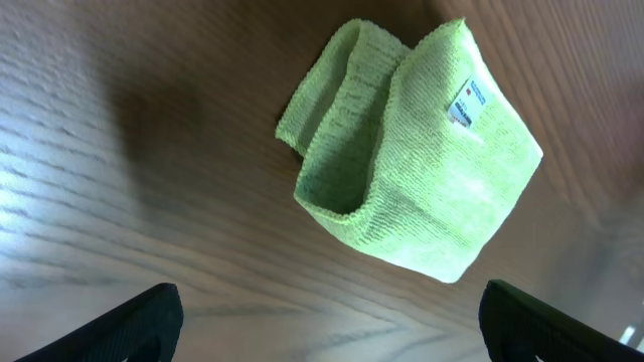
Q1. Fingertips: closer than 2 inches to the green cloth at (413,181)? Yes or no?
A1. No

